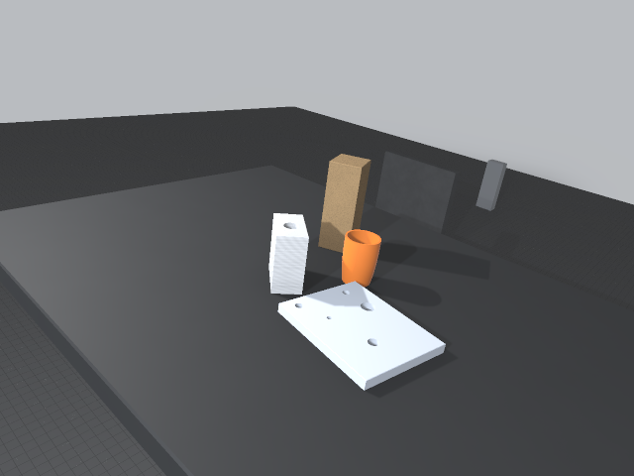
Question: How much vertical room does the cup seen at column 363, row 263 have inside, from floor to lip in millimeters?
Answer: approximately 56 millimetres

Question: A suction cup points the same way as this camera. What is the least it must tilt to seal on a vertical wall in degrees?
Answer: approximately 24 deg

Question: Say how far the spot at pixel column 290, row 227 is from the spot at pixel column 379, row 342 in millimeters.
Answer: approximately 177 millimetres

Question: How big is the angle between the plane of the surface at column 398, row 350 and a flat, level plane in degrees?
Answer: approximately 0 deg

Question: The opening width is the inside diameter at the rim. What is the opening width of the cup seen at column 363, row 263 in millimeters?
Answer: approximately 40 millimetres

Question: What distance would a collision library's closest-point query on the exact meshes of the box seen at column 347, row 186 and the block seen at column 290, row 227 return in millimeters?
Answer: approximately 77 millimetres

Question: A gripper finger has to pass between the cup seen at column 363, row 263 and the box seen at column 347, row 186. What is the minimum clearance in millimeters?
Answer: approximately 50 millimetres

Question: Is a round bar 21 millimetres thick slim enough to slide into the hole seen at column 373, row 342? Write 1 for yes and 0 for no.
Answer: 0

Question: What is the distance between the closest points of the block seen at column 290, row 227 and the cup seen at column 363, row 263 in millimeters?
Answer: approximately 52 millimetres

